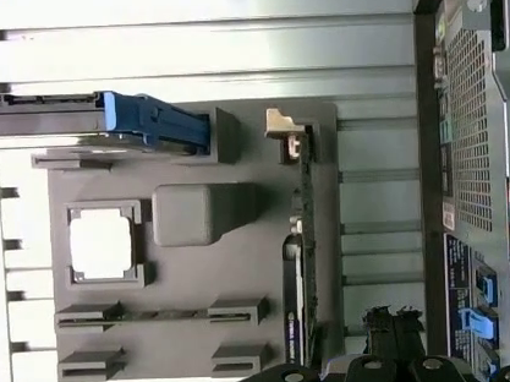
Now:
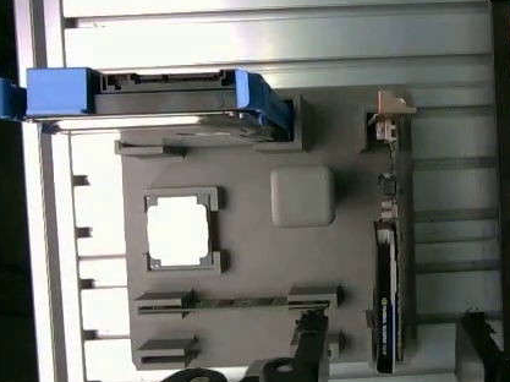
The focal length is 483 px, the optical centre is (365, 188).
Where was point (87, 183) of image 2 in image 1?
[17, 195]
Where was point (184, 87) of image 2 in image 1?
[58, 108]
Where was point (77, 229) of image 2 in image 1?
[5, 241]
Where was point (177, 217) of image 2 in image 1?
[101, 229]
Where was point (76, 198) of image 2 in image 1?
[4, 211]
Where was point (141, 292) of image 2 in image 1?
[66, 304]
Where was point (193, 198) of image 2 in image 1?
[117, 211]
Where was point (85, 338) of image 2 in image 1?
[12, 350]
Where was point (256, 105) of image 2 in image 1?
[130, 127]
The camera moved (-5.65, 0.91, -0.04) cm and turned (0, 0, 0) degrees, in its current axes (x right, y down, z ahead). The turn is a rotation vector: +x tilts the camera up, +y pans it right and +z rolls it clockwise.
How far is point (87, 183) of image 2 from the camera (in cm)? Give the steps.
Match in image 1: (17, 195)
Lens distortion: too large to triangulate
Depth ≈ 37.1 cm
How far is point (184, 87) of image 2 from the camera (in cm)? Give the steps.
Match in image 1: (58, 108)
Lens distortion: small
Without the rotation = (58, 108) rotated by (0, 0, 0) degrees = (58, 108)
Parallax in x = 58 − 184 = -126 px
Pixels from centre = 58 − 365 = -307 px
Depth = (focal length × move right − pixels from centre × move ahead) ÷ parallax = (483 × (-5.65) − (-307) × (-0.04)) ÷ (-126) = (-2728.95 − 12.28) ÷ (-126) = -2741.23 ÷ (-126) = 21.8 cm
